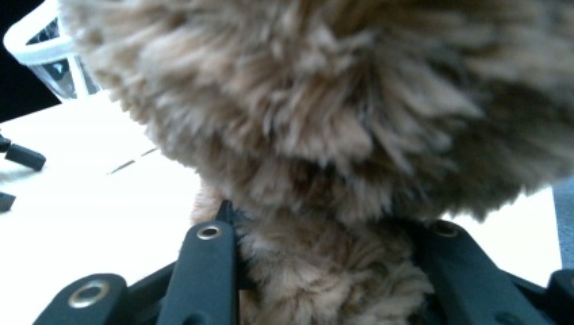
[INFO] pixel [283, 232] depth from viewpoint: 7.1 cm
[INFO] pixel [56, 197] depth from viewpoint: 35.0 cm
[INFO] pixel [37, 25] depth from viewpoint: 22.3 cm
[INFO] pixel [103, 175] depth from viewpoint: 38.4 cm
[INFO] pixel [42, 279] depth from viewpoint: 25.7 cm
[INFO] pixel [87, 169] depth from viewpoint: 39.6 cm
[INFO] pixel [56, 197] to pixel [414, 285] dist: 41.9 cm
